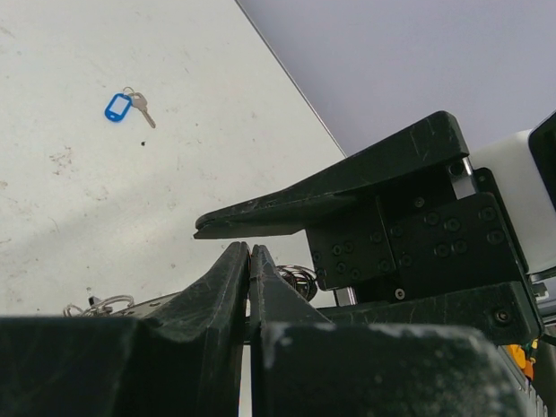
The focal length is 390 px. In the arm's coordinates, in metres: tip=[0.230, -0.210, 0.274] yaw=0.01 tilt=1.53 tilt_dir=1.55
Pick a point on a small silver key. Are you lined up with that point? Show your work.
Small silver key: at (137, 98)
Where the gripper would land, going straight down: (53, 371)
Error right in the picture: about -0.004 m
Error up in the picture: about 0.334 m
Picture right, in the arm's axes = (cos(yaw), sin(yaw)) = (cos(0.01), sin(0.01)) = (1.000, 0.010)
Picture up, in the arm's axes = (-sin(yaw), cos(yaw)) = (-0.010, 1.000)
Move = error right * picture right + error up * picture up = -0.004 * (1.000, 0.010) + 0.334 * (-0.010, 1.000) = (-0.007, 0.334) m
Target = tip + move = (0.230, -0.210) + (-0.007, 0.334) = (0.223, 0.124) m
Distance to move = sqrt((-0.007)^2 + 0.334^2) = 0.334 m
Lined up (within 0.02 m)? 0.334 >= 0.02, so no
